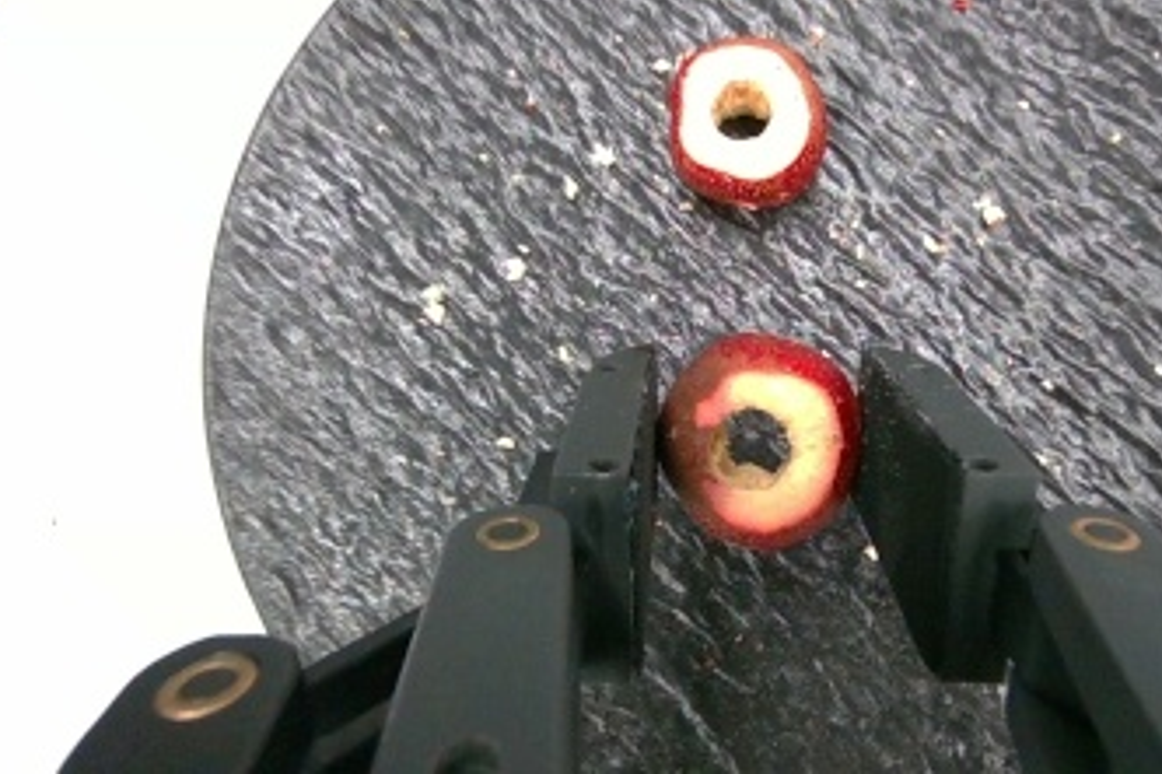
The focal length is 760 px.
If the cored fruit located at [799, 457] marks the destination, how far should the black textured plate located at [1139, 316] travel left/right, up/down and forward/back as the camera sees it? Use metres. Positive means right and down and forward. Return JSON.
Answer: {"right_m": -0.069, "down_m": 0.018, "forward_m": -0.050}
Estimate the width of the cored fruit located at [799, 457]: is it above 0.043 m? Return JSON.
Answer: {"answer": false}
